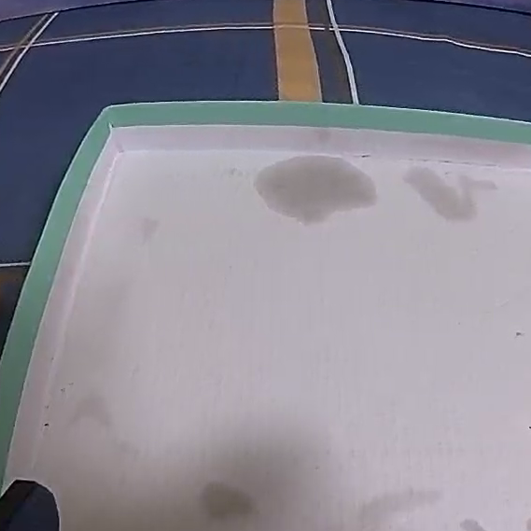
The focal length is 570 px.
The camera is 19.6 centimeters above the table.
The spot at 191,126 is 1.5 centimeters above the table.
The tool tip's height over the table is 6.9 centimeters.
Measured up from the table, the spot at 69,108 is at 0.0 centimeters.
